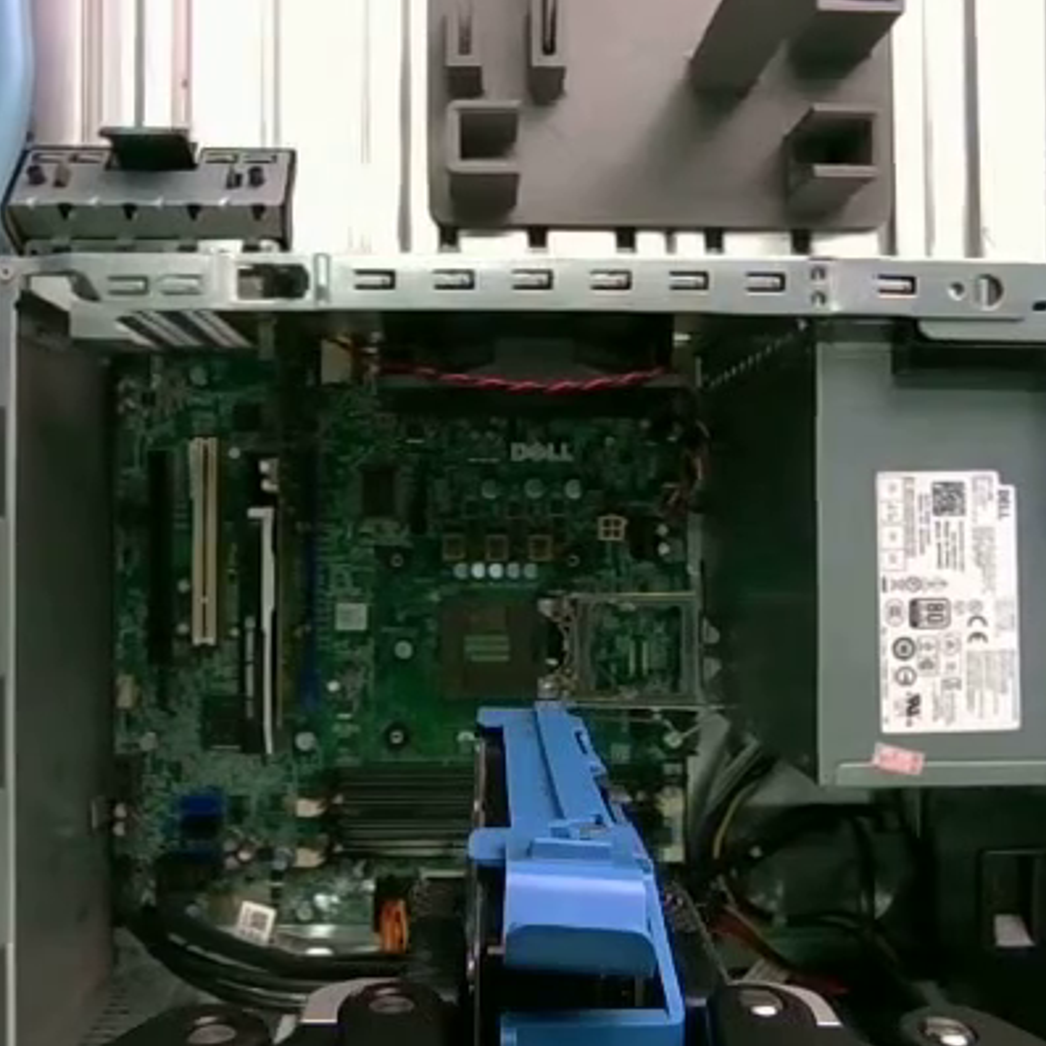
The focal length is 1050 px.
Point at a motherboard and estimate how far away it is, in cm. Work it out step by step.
Position in the image: (364, 554)
Endpoints: (118, 641), (703, 645)
Apparent size = sqrt((703 - 118)^2 + (645 - 641)^2) = 585 px
Real size ≈ 24.7 cm
Depth = focal length * real size / apparent size = 1050 * 24.7 / 585 = 44.3 cm
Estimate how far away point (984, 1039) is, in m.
0.105
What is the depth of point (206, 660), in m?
0.440
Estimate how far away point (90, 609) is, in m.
0.416
